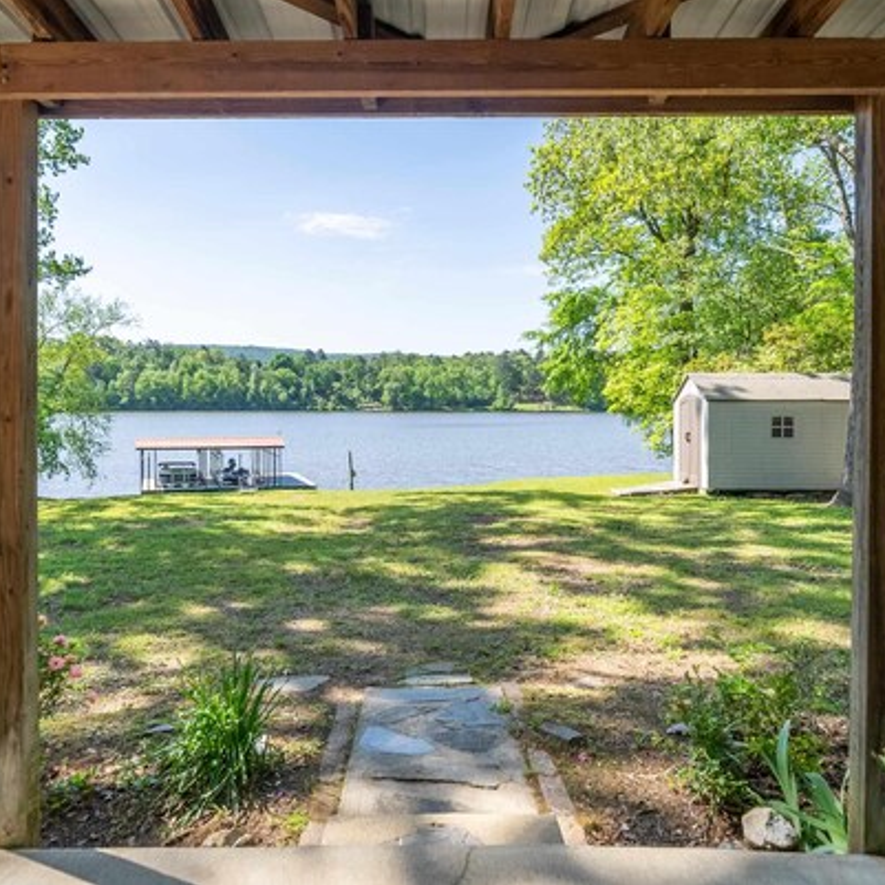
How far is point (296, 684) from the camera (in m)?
4.047
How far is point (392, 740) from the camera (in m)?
3.172
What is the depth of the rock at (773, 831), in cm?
241.8
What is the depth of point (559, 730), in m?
3.344
